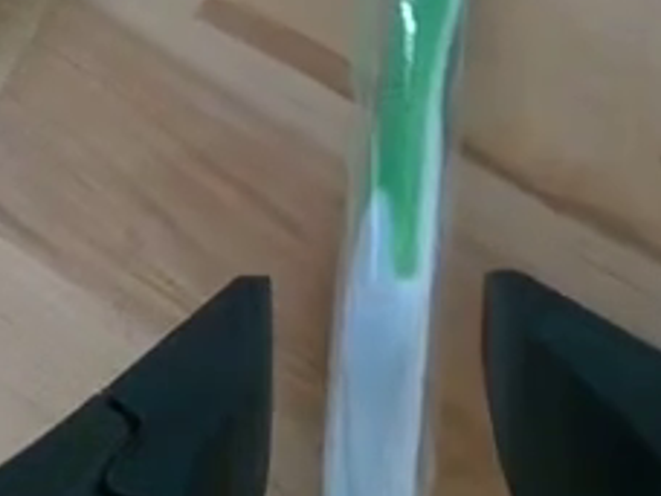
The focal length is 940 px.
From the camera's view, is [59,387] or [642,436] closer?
[642,436]

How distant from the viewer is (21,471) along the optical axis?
0.209 feet

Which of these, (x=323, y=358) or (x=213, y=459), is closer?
(x=213, y=459)

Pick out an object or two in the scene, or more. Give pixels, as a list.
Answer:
- clear wrapper (407,117)

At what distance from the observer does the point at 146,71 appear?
5.53 inches

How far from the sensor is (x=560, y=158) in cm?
13.5

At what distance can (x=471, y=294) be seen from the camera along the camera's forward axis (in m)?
0.13

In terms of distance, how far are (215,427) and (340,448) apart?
0.06m

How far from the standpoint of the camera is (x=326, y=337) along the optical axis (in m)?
0.14

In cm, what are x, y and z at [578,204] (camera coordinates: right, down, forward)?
(3.5, -0.6, 13.4)

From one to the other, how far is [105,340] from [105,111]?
0.03 meters

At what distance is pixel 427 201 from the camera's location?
13.1 cm

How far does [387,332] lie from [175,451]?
0.214ft

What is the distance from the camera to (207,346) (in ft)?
0.28

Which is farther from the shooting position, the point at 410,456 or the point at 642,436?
the point at 410,456

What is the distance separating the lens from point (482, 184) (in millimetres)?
135

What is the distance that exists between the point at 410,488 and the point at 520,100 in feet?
0.18

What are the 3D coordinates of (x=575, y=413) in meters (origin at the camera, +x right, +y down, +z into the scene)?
(0.020, 0.013, 0.080)
